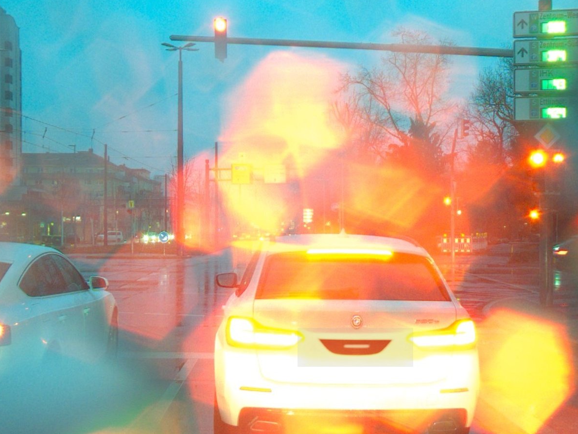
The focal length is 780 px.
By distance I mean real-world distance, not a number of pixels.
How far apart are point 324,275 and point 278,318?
0.39 meters

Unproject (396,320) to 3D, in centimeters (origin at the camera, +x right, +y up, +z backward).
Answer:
(66, -61, -483)

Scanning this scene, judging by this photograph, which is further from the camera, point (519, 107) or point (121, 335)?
point (519, 107)

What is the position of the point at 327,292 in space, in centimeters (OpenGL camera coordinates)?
(24, -45, -488)

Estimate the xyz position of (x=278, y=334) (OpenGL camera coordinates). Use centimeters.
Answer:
(-6, -70, -487)

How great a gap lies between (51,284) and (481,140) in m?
12.1

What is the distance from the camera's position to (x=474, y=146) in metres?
16.7

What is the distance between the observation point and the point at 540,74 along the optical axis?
16.3 meters

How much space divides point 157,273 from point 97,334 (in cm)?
3774

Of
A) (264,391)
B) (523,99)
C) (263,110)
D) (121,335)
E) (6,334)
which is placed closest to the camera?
(264,391)

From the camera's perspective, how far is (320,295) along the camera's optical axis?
4906 millimetres

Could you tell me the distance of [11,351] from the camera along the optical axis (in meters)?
5.26

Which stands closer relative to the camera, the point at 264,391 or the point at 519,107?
the point at 264,391

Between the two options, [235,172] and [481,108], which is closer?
[481,108]

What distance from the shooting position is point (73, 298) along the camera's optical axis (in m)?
6.93

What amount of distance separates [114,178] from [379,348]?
45124 mm

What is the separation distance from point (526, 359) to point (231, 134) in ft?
214

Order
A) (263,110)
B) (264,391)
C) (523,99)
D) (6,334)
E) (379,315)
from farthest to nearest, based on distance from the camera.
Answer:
(263,110) → (523,99) → (6,334) → (379,315) → (264,391)

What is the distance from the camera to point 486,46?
647 inches

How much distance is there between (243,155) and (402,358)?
65171mm

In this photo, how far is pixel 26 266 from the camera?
6.04 metres

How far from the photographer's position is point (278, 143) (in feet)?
228

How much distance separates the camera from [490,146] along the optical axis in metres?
16.6
